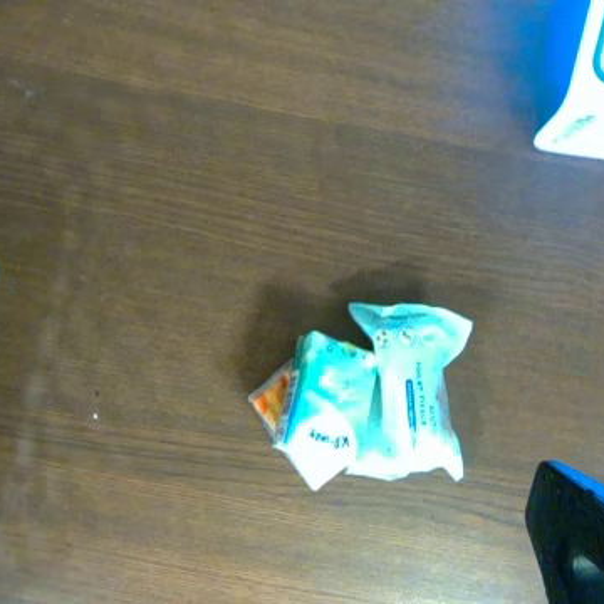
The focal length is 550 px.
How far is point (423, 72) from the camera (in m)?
0.410
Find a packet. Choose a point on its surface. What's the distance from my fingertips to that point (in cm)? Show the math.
Where the fingertips would meet: at (256, 495), depth ≈ 9.5 cm
Packet: at (416, 333), depth ≈ 35.2 cm
Ahead = object depth - fingertip depth = 35.2 - 9.5 = 25.7 cm
Right of the fingertips ≈ 10.1 cm
Down from the fingertips ≈ -1.4 cm
Total distance = √(ahead² + right² + down²) = √(25.7² + 10.1² + (-1.4)²) = 27.6 cm
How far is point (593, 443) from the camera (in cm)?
39.3
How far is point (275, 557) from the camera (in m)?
0.380
